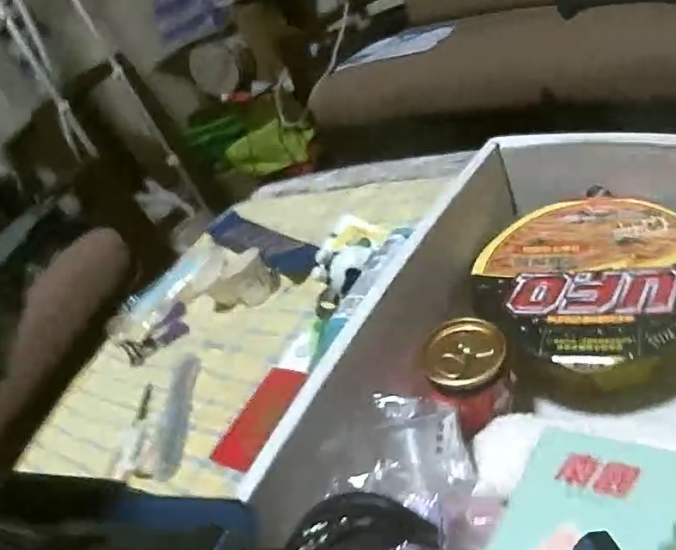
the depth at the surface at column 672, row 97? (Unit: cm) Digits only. 79.7
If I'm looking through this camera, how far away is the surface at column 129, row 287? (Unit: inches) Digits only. 46.6
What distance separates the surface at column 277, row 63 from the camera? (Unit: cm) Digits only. 192.0
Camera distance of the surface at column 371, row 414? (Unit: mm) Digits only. 276
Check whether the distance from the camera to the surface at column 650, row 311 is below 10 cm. No.
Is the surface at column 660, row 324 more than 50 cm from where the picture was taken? No.
